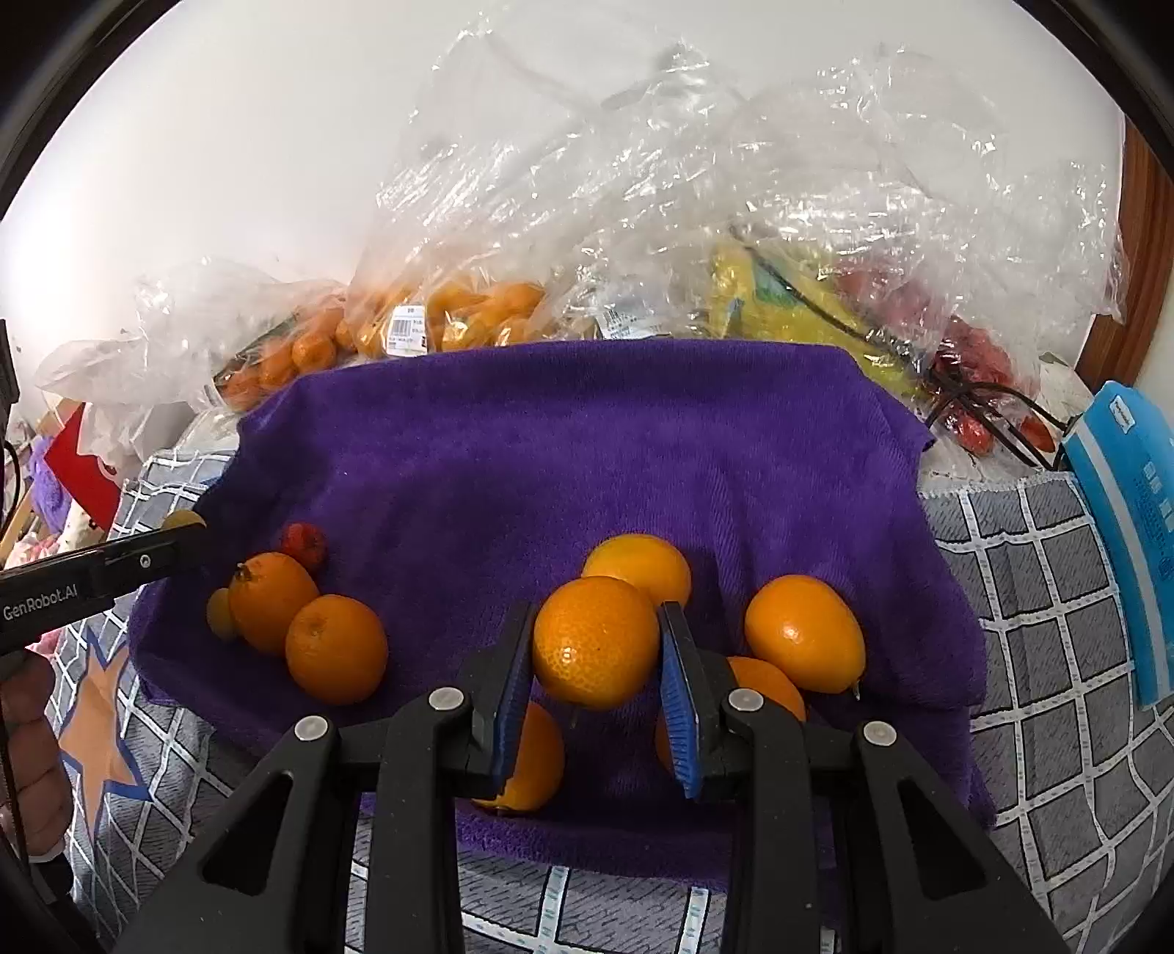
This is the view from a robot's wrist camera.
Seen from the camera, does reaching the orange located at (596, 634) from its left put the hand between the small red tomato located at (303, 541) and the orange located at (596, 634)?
yes

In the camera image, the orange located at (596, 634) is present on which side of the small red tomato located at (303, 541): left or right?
right

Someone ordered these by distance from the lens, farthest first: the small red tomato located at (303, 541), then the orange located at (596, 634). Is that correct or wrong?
correct

